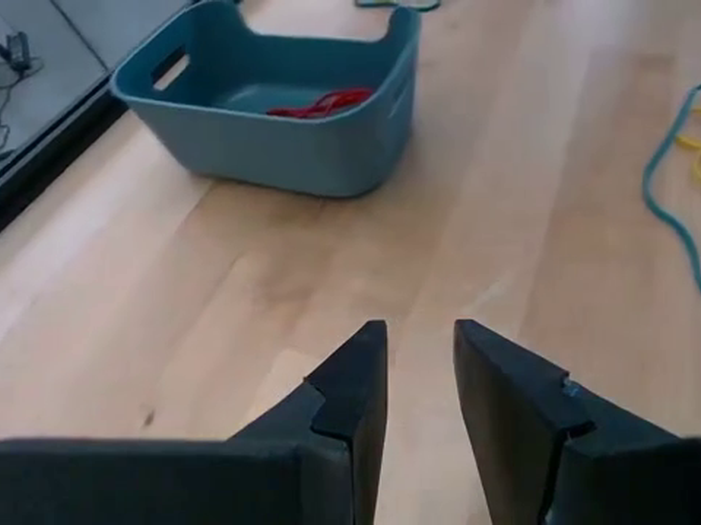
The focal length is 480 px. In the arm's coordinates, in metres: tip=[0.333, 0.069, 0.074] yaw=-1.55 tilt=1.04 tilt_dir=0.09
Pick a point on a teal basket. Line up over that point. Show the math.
Teal basket: at (250, 73)
Spot straight below the gripper: (433, 459)
Offset right in the image: about -0.101 m
Offset up in the image: about 0.246 m
Image right, in the arm's axes = (cos(yaw), sin(yaw)) = (cos(-1.55), sin(-1.55)) = (0.021, -1.000)
Image up, in the arm's axes = (-sin(yaw), cos(yaw)) = (1.000, 0.021)
Move = offset right * image right + offset up * image up = -0.101 * (0.021, -1.000) + 0.246 * (1.000, 0.021) = (0.244, 0.106) m
New position = tip + move = (0.333, 0.069) + (0.244, 0.106) = (0.577, 0.175) m
Length of the move = sqrt(0.244^2 + 0.106^2) = 0.266 m
Lined up before the move (within 0.02 m)? 0.266 >= 0.02, so no
